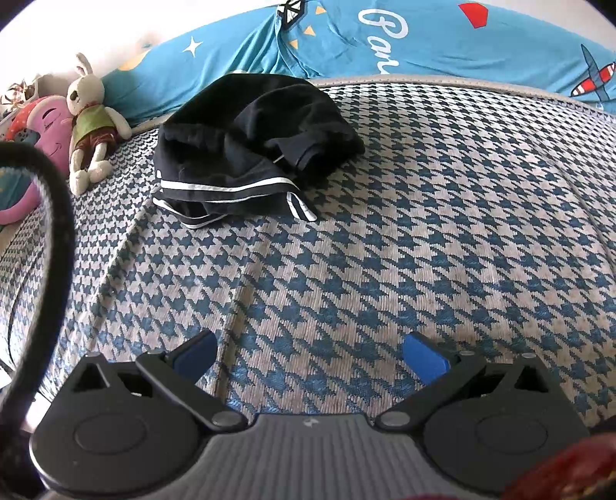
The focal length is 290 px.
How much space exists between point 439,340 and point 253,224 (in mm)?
178

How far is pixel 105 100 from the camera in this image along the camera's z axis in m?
0.473

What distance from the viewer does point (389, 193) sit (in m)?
0.241

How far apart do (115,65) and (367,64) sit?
63.2 centimetres

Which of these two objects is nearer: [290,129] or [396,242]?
[396,242]

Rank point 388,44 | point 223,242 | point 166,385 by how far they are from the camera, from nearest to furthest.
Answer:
point 166,385
point 223,242
point 388,44

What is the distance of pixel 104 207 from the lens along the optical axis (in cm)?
34.7

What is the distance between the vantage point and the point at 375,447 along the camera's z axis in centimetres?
4.7

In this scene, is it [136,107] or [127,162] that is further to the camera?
[136,107]

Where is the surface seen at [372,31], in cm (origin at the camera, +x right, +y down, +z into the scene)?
(10.4, -39.3, 35.1)

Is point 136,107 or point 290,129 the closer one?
point 290,129

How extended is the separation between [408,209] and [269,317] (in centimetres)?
14.1

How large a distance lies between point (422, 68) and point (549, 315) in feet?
1.439

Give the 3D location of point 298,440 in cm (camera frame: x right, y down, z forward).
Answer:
(-0.2, 3.5, 5.0)

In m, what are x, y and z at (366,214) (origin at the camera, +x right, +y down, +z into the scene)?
(0.046, -0.042, 0.227)

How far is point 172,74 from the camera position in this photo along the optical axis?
440mm

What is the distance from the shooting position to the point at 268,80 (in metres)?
0.276

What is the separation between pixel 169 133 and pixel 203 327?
0.194 metres

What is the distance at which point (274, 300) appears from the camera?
190 mm

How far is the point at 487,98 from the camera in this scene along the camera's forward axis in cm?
31.8

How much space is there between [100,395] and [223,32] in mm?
587

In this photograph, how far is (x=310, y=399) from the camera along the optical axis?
5.78 inches

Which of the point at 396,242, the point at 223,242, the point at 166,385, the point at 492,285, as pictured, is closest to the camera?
the point at 166,385
